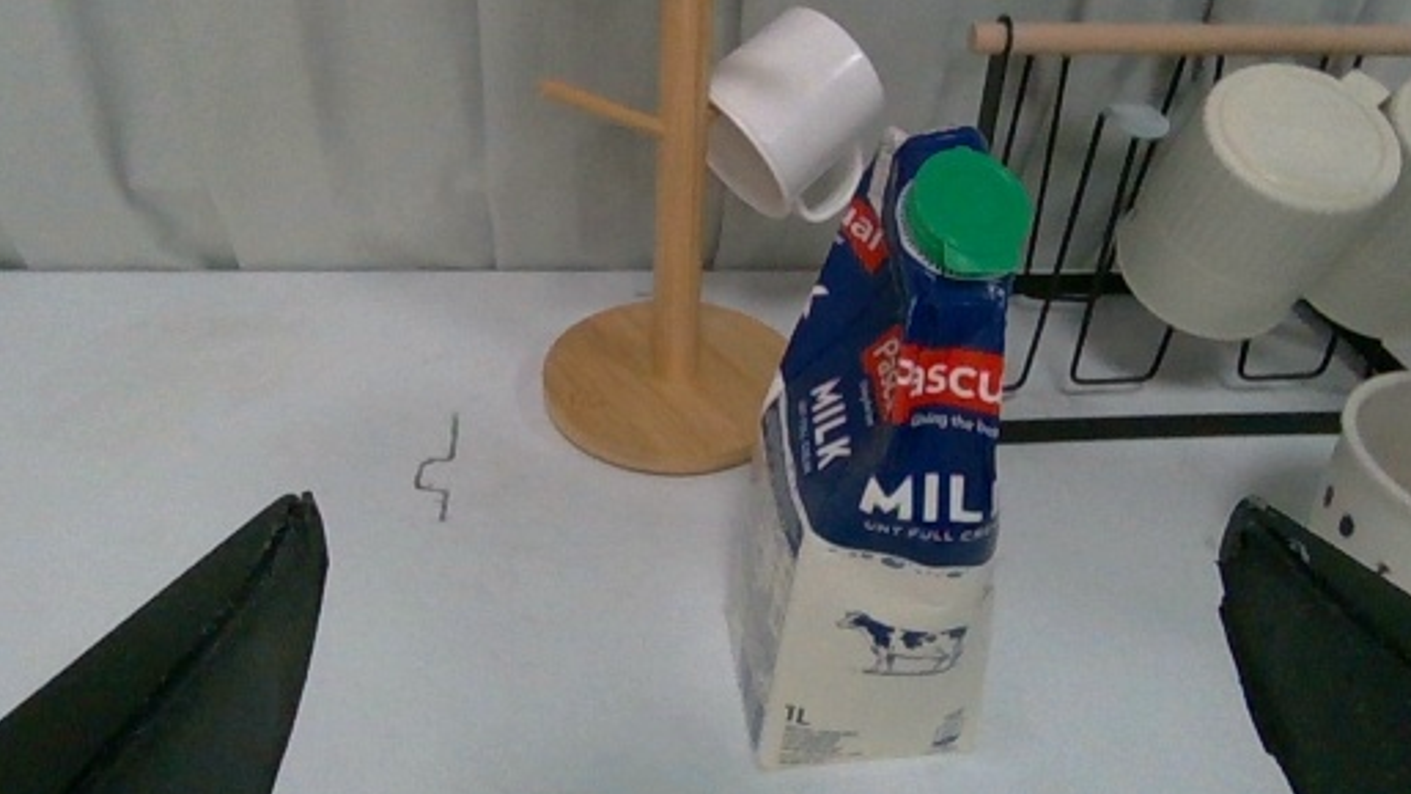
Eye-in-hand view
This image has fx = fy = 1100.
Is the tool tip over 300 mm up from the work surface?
No
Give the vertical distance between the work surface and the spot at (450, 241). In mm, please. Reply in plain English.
The spot at (450, 241) is 27 mm above the work surface.
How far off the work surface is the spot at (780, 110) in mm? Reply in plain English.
The spot at (780, 110) is 152 mm above the work surface.
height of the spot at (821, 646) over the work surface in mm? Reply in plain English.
The spot at (821, 646) is 66 mm above the work surface.
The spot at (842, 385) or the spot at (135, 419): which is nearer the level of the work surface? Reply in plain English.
The one that's lower is the spot at (135, 419).
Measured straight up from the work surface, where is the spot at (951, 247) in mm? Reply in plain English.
The spot at (951, 247) is 200 mm above the work surface.
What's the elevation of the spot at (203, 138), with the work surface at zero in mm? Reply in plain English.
Relative to the work surface, the height of the spot at (203, 138) is 99 mm.
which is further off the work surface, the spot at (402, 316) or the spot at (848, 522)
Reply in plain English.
The one that's higher is the spot at (848, 522).
